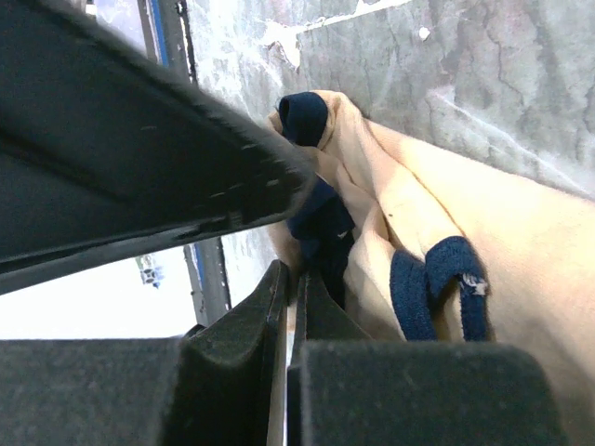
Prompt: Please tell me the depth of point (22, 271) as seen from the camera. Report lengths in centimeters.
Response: 7.0 cm

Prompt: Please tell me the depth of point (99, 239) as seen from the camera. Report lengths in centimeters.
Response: 7.5 cm

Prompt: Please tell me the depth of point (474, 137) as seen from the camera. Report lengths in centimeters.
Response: 8.6 cm

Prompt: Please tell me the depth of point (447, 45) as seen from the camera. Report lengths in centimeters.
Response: 8.7 cm

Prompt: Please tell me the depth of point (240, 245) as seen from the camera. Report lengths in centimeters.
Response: 25.4 cm

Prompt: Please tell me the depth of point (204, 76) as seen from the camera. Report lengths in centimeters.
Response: 24.3 cm

